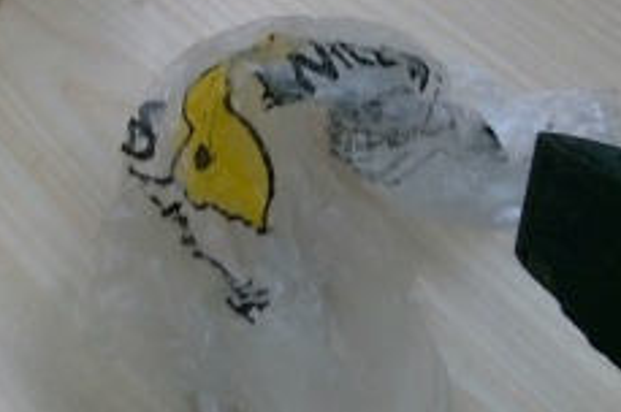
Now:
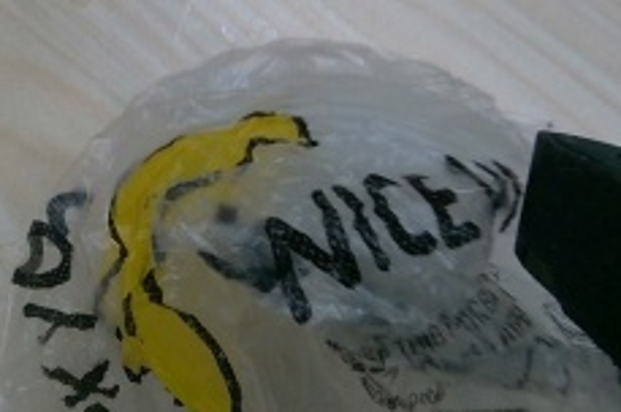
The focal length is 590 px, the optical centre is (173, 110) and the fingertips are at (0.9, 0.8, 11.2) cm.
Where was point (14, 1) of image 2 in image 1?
[92, 2]
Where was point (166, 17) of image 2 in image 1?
[198, 15]
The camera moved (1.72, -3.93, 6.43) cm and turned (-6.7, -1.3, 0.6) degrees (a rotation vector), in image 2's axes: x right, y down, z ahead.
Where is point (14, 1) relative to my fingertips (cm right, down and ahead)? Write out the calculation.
Same point in image 1: (92, 2)
Lens distortion: small
With the camera's turn undone = (92, 2) rotated by (6.7, 1.3, -0.6) degrees = (102, -70)
Disparity in x = 102 - 14 = 88 px
Pixels from centre = 102 - 173 = -71 px
Depth = (focal length × move right - pixels from centre × move ahead) / disparity = (590 × 1.72 - (-71) × 6.43) / 88 = (1014.8 - (-456.53)) / 88 = 1471.33 / 88 = 16.7 cm
Right of the camera = (x - centre x) × depth / focal length = (14 - 173) × 16.7 / 590 = -4.5 cm
Down from the camera = (y - centre y) × depth / focal length = (1 - 110) × 16.7 / 590 = -3.1 cm
Offset = (right, down, depth) - fingertips = (-4.5, -3.1, 16.7) - (0.9, 0.8, 11.2) = (-5.4, -3.9, 5.5) cm
Between the fingers? no
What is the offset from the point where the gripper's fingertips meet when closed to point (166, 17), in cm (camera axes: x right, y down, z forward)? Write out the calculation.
Same point in image 1: (198, 15)
Lens distortion: small
With the camera's turn undone = (198, 15) rotated by (6.7, 1.3, -0.6) degrees = (211, -58)
Disparity in y = -58 - 17 = -75 px
Pixels from centre = -58 - 110 = -168 px
Depth = (focal length × move down - pixels from centre × move ahead) / disparity = (590 × (-3.93) - (-168) × 6.43) / (-75) = (-2318.7 - (-1080.24)) / (-75) = -1238.46 / (-75) = 16.5 cm
Right of the camera = (x - centre x) × depth / focal length = (166 - 173) × 16.5 / 590 = -0.2 cm
Down from the camera = (y - centre y) × depth / focal length = (17 - 110) × 16.5 / 590 = -2.6 cm
Offset = (right, down, depth) - fingertips = (-0.2, -2.6, 16.5) - (0.9, 0.8, 11.2) = (-1.1, -3.4, 5.3) cm
Between the fingers? no
